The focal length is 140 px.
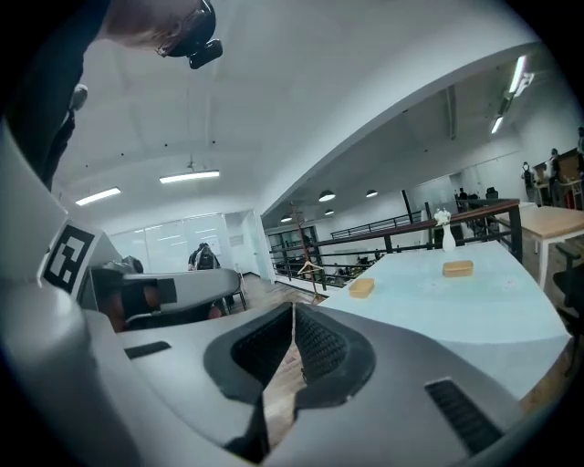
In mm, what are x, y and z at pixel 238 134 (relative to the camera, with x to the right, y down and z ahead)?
(-1253, -2262, 2575)

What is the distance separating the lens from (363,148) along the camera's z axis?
3.81 metres

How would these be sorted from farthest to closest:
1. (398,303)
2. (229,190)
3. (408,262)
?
(229,190) > (408,262) > (398,303)

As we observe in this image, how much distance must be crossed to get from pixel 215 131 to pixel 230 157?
0.88 m

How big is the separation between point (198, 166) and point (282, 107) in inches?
100.97

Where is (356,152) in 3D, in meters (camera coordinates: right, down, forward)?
(2.095, -2.776, 4.021)

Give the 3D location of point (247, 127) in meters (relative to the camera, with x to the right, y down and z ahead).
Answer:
(-1.012, -2.344, 2.464)

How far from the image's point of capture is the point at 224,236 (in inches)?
137.84

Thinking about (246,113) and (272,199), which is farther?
(272,199)

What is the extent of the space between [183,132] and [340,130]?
2.97m

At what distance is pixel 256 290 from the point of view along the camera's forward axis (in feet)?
11.69

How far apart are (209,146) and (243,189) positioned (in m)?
1.55

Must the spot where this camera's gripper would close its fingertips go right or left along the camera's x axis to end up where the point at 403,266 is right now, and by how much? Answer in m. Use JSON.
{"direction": "right", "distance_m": 0.782}

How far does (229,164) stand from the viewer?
3.41 m

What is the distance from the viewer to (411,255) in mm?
946

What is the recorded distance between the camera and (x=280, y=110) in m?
2.18

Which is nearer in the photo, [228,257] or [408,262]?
[408,262]

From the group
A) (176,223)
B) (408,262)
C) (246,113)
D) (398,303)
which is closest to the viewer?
(398,303)

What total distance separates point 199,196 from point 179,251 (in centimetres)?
154.7

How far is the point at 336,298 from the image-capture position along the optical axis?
0.72 m

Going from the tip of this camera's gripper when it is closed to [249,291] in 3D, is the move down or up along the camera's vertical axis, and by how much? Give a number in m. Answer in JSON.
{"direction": "down", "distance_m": 1.553}

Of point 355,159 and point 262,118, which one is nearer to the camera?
point 262,118

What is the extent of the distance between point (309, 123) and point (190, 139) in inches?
98.78

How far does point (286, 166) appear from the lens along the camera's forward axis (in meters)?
2.56

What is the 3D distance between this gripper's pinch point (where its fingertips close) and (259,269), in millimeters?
4827

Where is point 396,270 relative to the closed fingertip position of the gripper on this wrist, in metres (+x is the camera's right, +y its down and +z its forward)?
(0.710, 0.192, 0.699)

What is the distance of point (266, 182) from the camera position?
3.46 meters
